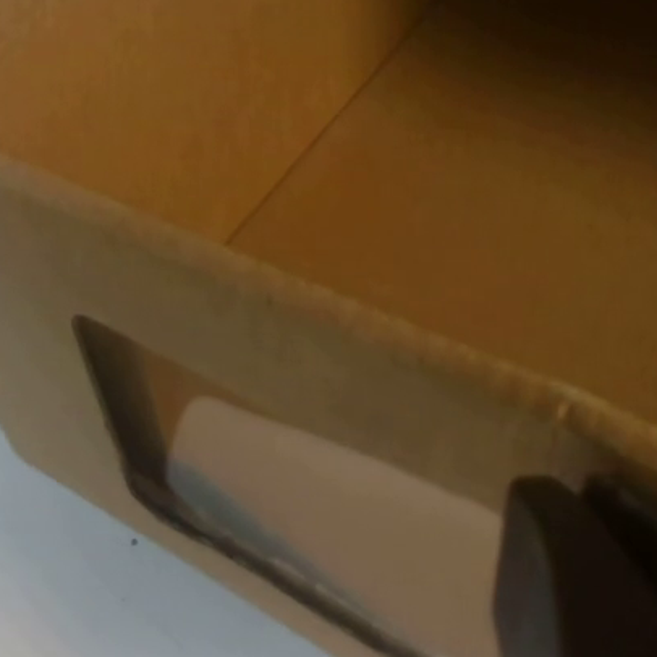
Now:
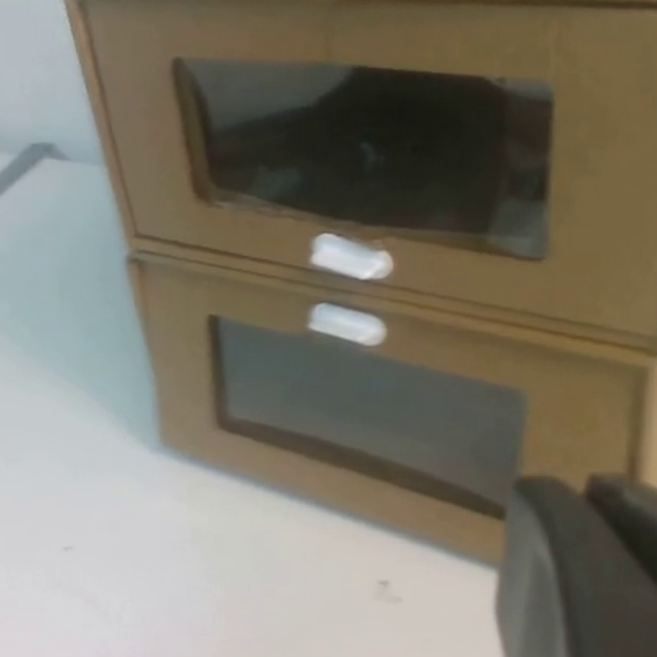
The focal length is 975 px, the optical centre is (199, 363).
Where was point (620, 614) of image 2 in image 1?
on the gripper
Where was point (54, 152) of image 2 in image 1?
out of view
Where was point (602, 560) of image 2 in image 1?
on the gripper
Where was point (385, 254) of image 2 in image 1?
out of view
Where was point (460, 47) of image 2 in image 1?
out of view
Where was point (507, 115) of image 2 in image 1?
out of view
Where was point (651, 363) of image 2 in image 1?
out of view
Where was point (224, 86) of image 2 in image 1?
out of view
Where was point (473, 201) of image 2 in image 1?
out of view
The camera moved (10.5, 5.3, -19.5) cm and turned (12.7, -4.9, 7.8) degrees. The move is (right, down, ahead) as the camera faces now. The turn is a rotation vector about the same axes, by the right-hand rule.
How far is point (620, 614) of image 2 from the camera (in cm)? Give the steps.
In image 1: it moves with the camera, so can't triangulate
Depth by eye ≈ 6.6 cm
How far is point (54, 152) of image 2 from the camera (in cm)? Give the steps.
In image 1: out of view, so can't triangulate
Depth by eye ≈ 104.5 cm
